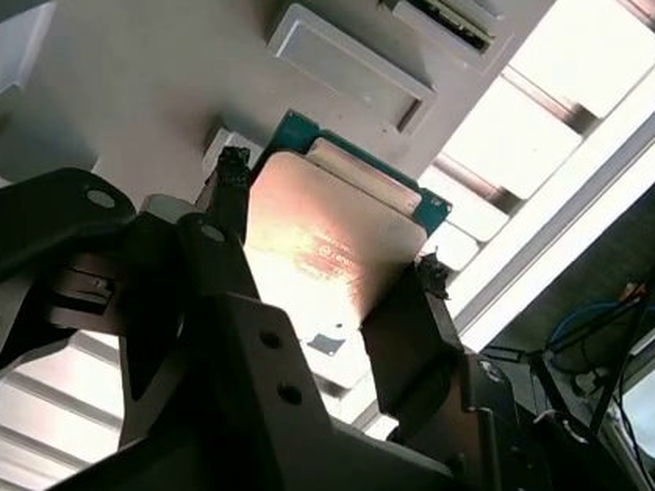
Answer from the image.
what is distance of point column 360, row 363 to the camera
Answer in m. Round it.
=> 0.29 m
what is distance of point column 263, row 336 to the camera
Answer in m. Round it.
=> 0.09 m
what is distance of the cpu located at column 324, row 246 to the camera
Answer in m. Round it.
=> 0.14 m
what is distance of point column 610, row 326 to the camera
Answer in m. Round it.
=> 1.27 m
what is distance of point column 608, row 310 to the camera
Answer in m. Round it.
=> 1.21 m
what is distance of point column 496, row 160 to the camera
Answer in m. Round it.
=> 0.25 m
